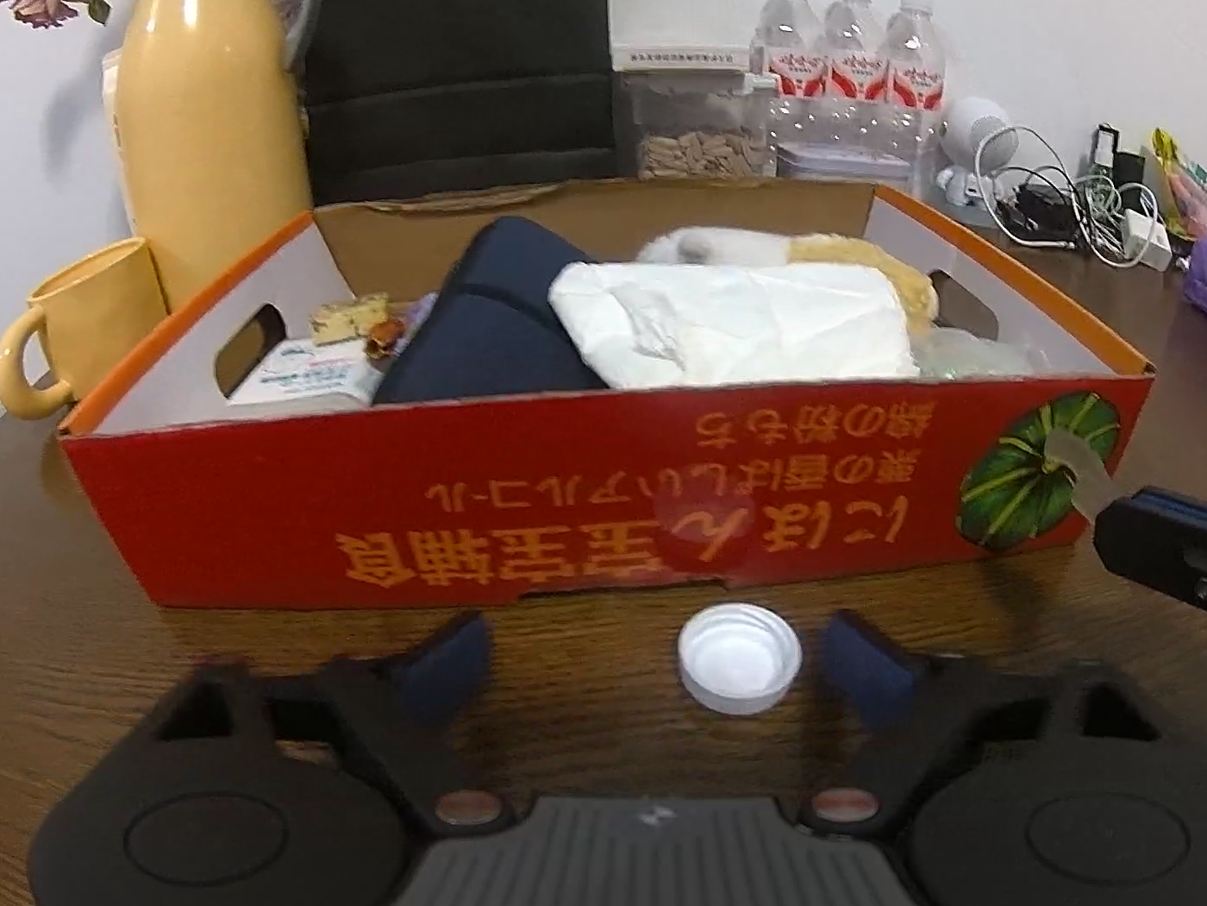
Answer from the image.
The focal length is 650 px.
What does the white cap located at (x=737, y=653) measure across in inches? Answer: 1.2 inches
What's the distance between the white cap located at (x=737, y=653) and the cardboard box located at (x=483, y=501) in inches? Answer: 2.8 inches
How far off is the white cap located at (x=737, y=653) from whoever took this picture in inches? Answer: 6.0 inches
